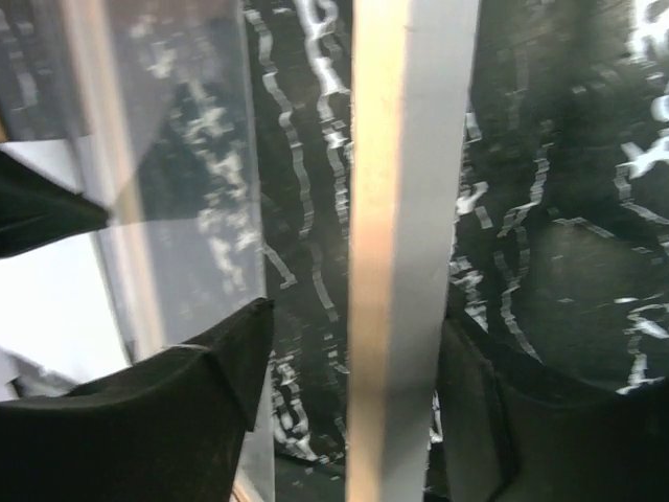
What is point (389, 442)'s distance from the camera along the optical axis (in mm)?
130

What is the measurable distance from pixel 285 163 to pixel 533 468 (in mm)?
243

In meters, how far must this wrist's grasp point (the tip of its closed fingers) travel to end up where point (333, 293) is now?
0.145

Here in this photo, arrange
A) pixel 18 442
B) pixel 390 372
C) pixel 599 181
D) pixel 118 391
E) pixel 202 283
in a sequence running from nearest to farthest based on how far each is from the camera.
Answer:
pixel 18 442, pixel 118 391, pixel 390 372, pixel 599 181, pixel 202 283

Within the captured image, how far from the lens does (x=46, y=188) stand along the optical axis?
13.23 inches

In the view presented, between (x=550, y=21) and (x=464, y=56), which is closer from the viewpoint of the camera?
(x=464, y=56)

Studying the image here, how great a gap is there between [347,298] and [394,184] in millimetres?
191

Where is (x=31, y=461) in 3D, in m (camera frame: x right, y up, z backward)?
(-0.033, -0.023, -0.052)

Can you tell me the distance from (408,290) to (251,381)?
5.1cm

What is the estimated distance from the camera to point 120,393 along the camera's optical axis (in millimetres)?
73

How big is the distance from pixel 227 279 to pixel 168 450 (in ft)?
0.926

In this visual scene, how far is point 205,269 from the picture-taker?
14.37 inches

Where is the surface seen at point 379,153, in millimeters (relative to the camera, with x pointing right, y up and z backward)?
(11, 23, -104)

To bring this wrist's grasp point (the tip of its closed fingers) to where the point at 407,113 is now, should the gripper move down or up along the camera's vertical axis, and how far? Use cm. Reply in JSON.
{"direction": "up", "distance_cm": 5.0}

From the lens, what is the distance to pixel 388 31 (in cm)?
9.6

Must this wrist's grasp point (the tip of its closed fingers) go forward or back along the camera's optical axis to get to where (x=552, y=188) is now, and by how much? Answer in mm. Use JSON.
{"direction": "forward", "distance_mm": 47}

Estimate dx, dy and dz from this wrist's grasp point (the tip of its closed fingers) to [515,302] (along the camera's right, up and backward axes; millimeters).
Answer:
(88, -7, -75)

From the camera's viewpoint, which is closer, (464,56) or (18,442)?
(18,442)

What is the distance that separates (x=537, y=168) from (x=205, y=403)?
171 mm

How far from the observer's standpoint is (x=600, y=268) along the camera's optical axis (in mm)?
195

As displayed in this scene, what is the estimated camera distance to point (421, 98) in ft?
0.326

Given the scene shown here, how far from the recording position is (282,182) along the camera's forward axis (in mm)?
288

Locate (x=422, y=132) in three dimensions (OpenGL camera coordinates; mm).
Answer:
(20, 27, -102)

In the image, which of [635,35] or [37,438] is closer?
[37,438]

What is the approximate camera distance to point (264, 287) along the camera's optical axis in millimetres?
331

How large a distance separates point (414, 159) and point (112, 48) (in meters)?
0.320

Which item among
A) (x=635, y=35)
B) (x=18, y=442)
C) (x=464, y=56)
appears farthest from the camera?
(x=635, y=35)
